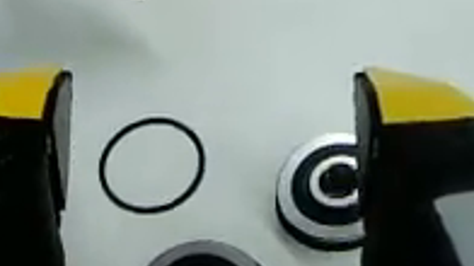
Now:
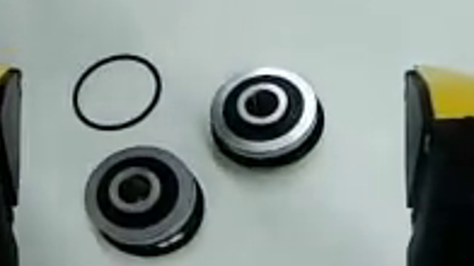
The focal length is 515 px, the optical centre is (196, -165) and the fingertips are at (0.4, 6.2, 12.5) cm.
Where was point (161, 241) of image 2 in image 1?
out of view
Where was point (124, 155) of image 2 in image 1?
[178, 253]
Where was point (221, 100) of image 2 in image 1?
[287, 177]
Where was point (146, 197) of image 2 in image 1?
out of view
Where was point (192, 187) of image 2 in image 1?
out of view
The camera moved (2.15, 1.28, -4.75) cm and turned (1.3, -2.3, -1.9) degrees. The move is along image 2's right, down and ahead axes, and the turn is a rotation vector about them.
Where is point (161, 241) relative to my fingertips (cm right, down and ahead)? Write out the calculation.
Same point in image 1: out of view, so can't triangulate
Depth ≈ 13.5 cm
Right of the camera ≈ -1.2 cm
Down from the camera ≈ 13.9 cm
Offset = (right, down, depth) − fingertips = (-1.2, 13.9, 13.5) − (0.4, 6.2, 12.5) = (-1.6, 7.7, 1.0) cm
Would closing now pinch that exact spot? no
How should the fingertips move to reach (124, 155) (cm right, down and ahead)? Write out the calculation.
Same point in image 1: (178, 253)
Lens distortion: too large to triangulate
Depth ≈ 16.6 cm
Right of the camera ≈ -2.7 cm
Down from the camera ≈ 12.1 cm
Offset = (right, down, depth) − fingertips = (-2.7, 12.1, 16.6) − (0.4, 6.2, 12.5) = (-3.1, 5.9, 4.1) cm
Would closing now pinch that exact spot? no
